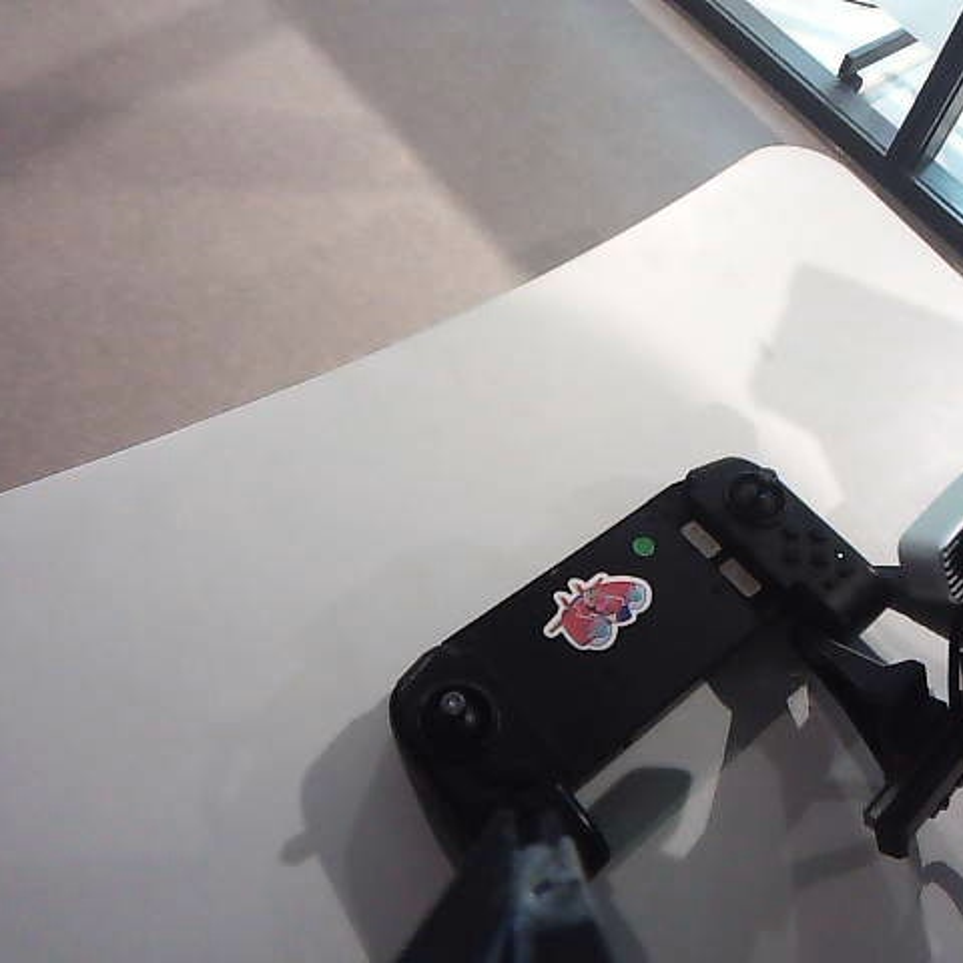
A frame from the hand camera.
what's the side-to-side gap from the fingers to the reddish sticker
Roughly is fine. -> 2 mm to the right
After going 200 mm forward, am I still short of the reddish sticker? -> yes
